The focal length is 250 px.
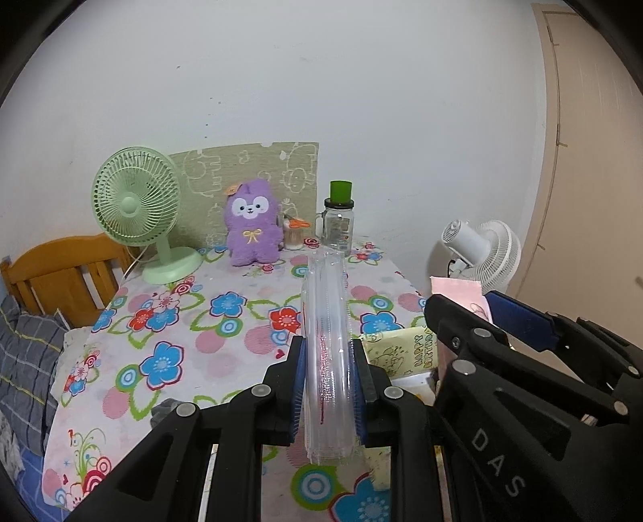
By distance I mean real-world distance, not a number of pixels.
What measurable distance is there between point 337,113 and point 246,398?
2.268 ft

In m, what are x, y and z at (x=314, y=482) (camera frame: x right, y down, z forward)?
(-0.011, 0.211, 0.196)

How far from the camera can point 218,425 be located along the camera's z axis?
0.063 m

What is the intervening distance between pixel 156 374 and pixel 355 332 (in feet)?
1.071

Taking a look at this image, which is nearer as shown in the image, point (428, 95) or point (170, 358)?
point (170, 358)

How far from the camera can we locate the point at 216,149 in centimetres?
53.7

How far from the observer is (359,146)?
24.47 inches

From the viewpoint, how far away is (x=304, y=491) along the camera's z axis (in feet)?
0.612

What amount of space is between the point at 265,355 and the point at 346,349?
277 mm

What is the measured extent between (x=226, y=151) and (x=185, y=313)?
1.382 ft

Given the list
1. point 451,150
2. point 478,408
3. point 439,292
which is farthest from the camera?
point 451,150

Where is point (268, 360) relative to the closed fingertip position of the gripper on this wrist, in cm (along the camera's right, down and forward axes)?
(-8.1, 8.2, 21.1)

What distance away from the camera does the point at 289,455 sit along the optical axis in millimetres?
223

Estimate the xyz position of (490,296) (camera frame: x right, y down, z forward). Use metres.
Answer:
(0.100, 0.009, 0.124)

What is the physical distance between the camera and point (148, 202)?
36.7 centimetres

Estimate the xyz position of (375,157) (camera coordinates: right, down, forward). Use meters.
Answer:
(0.148, -0.358, 0.647)

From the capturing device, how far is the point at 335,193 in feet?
1.814

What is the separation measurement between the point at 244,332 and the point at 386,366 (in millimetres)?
234

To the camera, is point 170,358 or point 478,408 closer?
point 478,408

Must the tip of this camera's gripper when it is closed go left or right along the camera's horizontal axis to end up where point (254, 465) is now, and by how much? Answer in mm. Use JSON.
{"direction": "left", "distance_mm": 17}

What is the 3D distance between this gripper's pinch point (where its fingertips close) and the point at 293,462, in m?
0.188

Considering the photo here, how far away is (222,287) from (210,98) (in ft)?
1.601

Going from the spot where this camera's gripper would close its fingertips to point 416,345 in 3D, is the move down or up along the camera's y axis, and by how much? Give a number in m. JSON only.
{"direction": "down", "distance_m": 0.042}

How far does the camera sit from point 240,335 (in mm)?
383

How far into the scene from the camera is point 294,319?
1.391 ft

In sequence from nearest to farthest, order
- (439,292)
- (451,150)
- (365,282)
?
(439,292) < (365,282) < (451,150)

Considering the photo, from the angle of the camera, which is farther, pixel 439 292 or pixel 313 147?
pixel 313 147
